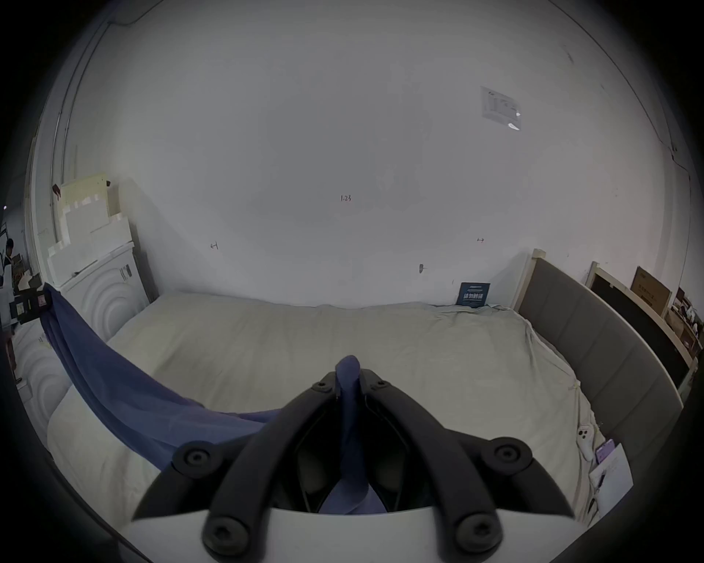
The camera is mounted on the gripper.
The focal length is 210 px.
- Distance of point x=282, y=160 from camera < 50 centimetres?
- no
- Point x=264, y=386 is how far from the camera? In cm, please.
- 52.0 centimetres
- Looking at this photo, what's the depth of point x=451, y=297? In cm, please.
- 95.4 centimetres
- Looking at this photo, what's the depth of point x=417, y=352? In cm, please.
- 66.1 centimetres
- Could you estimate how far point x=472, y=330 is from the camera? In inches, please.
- 29.4 inches
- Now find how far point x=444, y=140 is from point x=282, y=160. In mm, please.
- 647 millimetres
